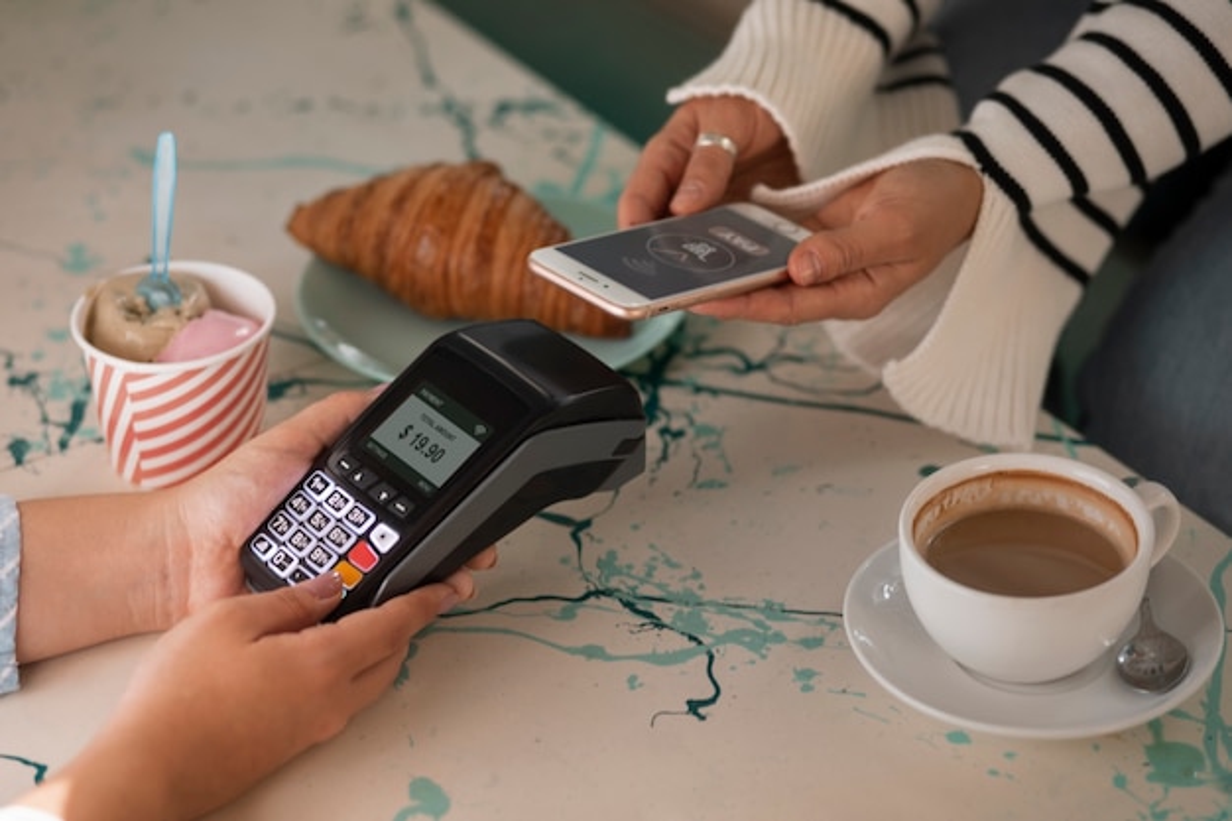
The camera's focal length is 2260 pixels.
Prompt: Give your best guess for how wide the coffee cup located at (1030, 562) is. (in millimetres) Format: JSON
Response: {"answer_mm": 103}

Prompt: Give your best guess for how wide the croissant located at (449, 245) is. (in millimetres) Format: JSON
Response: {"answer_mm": 79}

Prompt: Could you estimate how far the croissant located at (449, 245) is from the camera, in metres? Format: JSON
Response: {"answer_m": 1.096}

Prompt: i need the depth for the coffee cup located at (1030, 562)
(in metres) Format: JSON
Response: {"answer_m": 0.864}

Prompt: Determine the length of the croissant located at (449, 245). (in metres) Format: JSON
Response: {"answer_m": 0.170}

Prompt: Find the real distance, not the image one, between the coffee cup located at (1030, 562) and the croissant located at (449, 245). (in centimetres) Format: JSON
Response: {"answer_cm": 36.1}

